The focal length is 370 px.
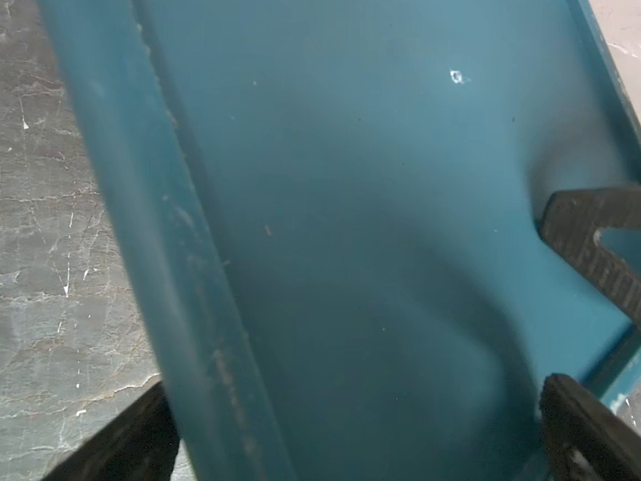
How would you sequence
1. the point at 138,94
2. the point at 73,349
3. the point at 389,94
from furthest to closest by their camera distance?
the point at 73,349 > the point at 389,94 > the point at 138,94

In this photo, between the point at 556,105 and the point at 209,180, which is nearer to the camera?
the point at 209,180

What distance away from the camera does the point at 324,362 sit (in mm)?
78

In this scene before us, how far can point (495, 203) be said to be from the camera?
0.104 meters

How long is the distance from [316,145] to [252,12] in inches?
1.23

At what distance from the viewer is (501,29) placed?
119 mm

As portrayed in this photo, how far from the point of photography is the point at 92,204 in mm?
265

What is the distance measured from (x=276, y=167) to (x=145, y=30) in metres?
0.034

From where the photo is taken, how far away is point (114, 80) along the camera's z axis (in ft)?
0.220

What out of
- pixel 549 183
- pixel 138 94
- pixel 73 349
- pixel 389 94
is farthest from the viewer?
pixel 73 349

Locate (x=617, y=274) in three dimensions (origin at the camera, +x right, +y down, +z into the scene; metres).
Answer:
(0.086, 0.009, 0.099)

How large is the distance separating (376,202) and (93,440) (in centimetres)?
7.3

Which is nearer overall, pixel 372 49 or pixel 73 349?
pixel 372 49

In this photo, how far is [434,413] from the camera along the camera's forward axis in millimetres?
86

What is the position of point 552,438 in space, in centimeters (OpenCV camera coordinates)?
(5.8, 4.6, 9.2)

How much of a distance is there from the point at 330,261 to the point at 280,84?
0.125ft

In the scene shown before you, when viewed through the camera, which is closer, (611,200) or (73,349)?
(611,200)

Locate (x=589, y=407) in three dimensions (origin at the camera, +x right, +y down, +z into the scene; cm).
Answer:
(5.9, 3.4, 7.8)

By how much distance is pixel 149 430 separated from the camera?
9.1 centimetres

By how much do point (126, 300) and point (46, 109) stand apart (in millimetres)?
131

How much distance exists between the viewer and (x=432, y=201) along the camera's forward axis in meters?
0.095

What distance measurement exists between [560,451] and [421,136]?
0.080m

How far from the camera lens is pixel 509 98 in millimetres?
115
